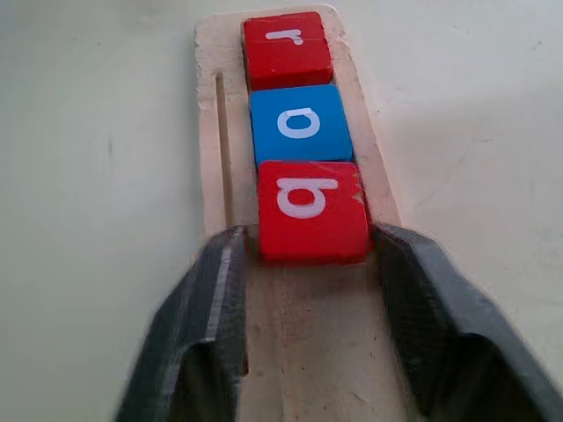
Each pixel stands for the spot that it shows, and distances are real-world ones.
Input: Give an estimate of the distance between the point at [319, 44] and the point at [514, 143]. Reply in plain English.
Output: A string stretched from the point at [319, 44] to the point at [514, 143] would measure 8.0 cm.
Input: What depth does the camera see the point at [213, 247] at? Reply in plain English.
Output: From the viewpoint of this photo, the point at [213, 247] is 8.9 cm away.
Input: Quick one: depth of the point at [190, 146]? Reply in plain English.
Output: The point at [190, 146] appears at a camera distance of 12.8 cm.
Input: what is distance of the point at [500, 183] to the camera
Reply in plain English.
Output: The estimated depth of the point at [500, 183] from the camera is 11.7 cm.
